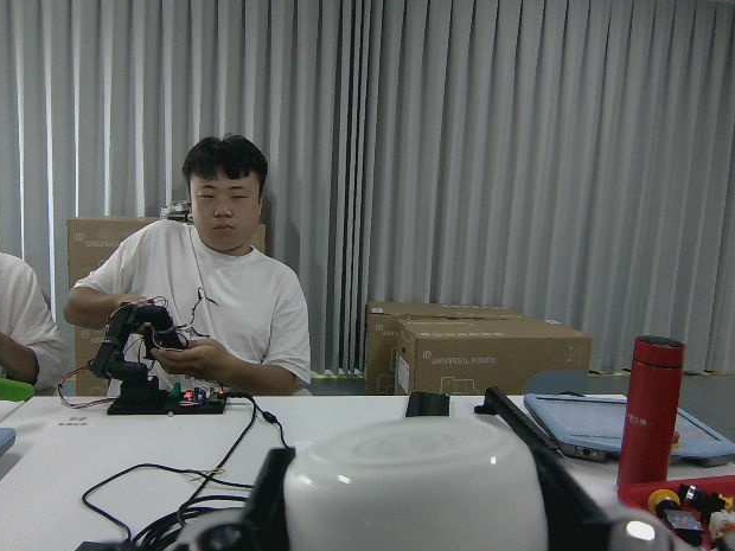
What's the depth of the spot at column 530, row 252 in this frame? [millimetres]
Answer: roughly 3519 millimetres
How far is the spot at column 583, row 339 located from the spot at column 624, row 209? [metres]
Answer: roughly 1.219 metres
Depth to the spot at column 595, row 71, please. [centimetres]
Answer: roughly 339.7 centimetres
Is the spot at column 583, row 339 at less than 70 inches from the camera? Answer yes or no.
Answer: no
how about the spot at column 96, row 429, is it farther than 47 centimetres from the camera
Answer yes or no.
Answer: yes
